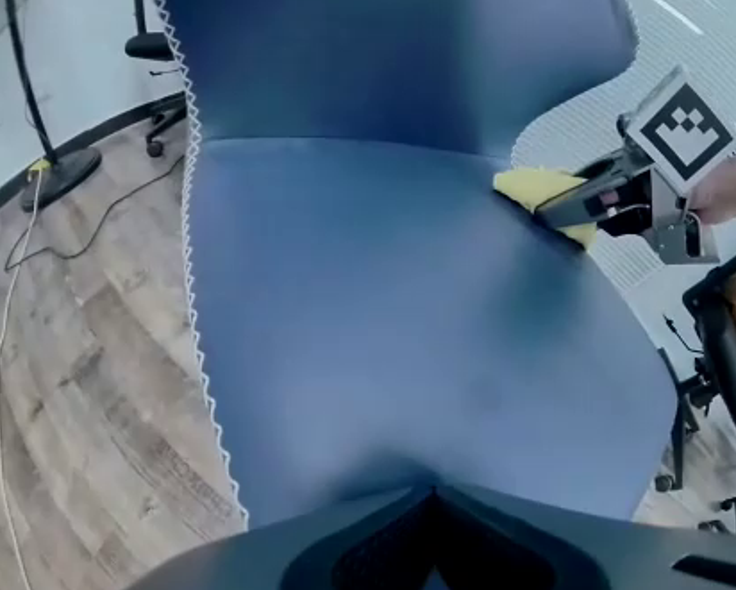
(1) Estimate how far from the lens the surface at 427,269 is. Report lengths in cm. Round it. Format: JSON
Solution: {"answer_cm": 17}
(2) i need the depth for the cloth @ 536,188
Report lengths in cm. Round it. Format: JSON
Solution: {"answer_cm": 23}
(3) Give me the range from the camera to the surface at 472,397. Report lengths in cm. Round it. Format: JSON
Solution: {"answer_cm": 12}
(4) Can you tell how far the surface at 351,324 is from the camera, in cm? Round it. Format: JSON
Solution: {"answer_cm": 13}
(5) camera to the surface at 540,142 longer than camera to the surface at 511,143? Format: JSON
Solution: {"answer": true}
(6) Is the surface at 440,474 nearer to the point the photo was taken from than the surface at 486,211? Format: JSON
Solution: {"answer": true}
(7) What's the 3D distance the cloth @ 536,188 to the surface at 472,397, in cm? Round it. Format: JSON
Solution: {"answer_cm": 23}
